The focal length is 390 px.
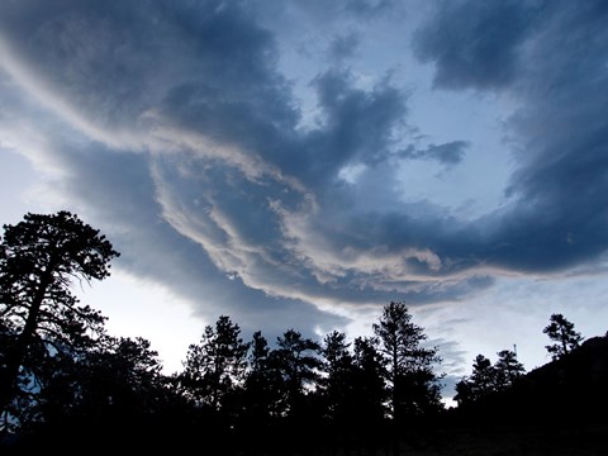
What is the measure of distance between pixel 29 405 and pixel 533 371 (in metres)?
39.9

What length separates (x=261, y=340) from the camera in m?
49.1

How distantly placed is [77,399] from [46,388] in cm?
148

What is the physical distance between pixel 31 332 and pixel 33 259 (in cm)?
359

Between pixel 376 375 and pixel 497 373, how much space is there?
124 feet

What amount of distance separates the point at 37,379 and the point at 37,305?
3625mm

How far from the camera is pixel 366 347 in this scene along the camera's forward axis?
3704cm

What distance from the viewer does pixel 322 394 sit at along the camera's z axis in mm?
39772

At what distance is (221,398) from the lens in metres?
40.8

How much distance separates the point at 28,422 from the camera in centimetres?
1785

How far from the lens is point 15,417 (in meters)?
17.9

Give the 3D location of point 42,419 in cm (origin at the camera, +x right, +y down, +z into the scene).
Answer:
(-1156, 851, 1805)

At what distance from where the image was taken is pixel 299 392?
41.8 metres

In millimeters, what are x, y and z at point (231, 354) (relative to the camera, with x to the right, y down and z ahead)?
(-8084, 14182, 44636)

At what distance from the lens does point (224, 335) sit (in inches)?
1779

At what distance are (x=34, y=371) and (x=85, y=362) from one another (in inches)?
77.8

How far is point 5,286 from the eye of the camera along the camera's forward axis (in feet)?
64.1

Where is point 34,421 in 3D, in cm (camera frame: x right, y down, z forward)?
(-1183, 853, 1797)
